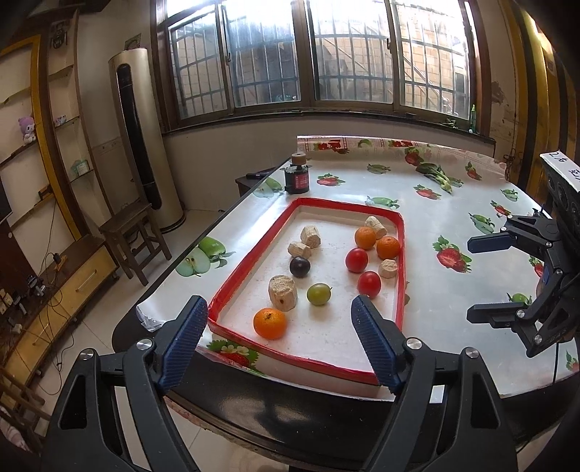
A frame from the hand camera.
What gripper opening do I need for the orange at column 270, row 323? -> 3.5 cm.
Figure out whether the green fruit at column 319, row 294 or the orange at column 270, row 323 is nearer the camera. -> The orange.
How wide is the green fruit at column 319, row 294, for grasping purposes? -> 2.8 cm.
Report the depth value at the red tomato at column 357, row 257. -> 27.9 cm.
